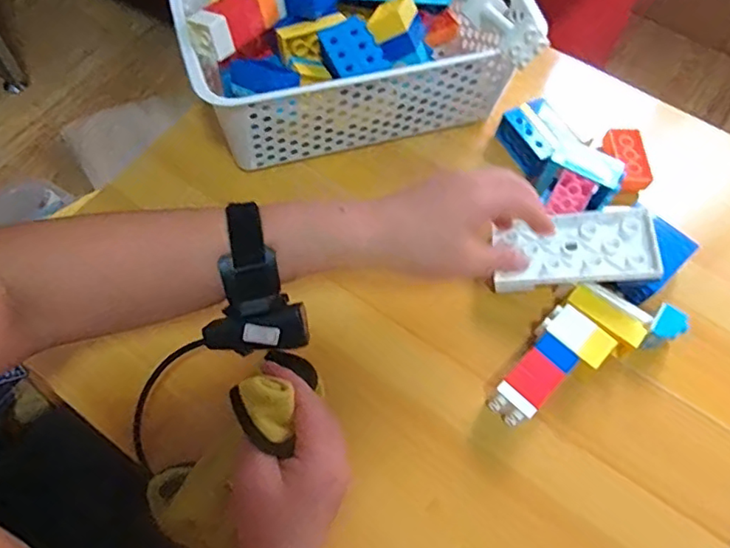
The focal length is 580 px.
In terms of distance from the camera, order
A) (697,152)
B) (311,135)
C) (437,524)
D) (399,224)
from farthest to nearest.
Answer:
1. (697,152)
2. (311,135)
3. (437,524)
4. (399,224)

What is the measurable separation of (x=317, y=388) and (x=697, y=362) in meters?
0.34

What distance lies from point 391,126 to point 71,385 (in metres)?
0.37

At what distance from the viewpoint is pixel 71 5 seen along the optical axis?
1.37 m

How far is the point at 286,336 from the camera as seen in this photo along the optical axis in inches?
15.74

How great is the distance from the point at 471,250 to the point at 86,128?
3.279ft

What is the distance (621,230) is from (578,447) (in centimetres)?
18.2

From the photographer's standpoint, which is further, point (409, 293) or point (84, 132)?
point (84, 132)

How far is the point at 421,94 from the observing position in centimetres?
53.1

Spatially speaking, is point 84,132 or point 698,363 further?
point 84,132

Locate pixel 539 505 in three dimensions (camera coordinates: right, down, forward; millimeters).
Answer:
(132, 175, 451)

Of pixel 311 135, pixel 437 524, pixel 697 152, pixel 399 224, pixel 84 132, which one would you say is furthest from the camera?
pixel 84 132

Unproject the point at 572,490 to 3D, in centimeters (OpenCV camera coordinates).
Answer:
(15.7, 16.5, 45.5)

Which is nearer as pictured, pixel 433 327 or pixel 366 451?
pixel 366 451

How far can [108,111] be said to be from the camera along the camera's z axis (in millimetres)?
1135

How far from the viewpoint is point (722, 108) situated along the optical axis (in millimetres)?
1337

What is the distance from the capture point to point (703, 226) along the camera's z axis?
601 mm

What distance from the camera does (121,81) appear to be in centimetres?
124.8

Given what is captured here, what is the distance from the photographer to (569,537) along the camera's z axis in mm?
445

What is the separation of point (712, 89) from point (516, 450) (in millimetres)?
1250

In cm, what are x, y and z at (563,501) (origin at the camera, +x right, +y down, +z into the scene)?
(15.0, 17.2, 45.3)

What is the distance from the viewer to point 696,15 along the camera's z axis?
4.514 ft

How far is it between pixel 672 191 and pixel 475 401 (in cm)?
33.3
